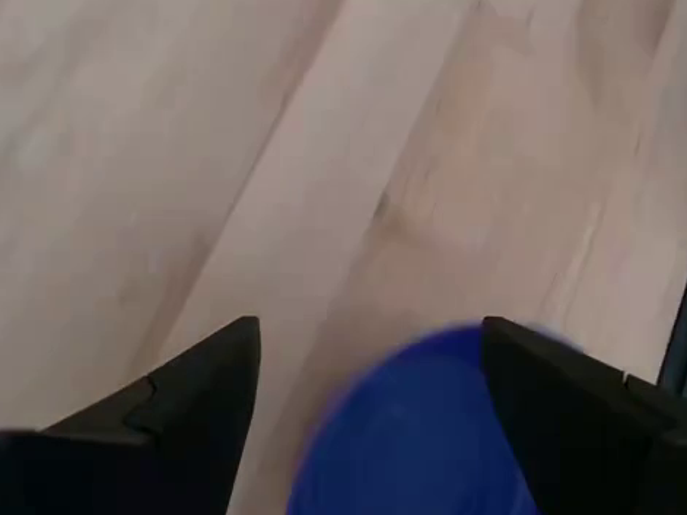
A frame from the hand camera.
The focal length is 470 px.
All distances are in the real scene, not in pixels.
From the spot at pixel (118, 450) to the spot at pixel (639, 346) it is 9.6 in.
From the spot at pixel (28, 126) to the spot at pixel (258, 85) it is 3.1 in.
From the spot at pixel (251, 250) to the spot at pixel (213, 209) it is 0.8 in.
The spot at pixel (639, 346) sits 9.0 in from the camera.
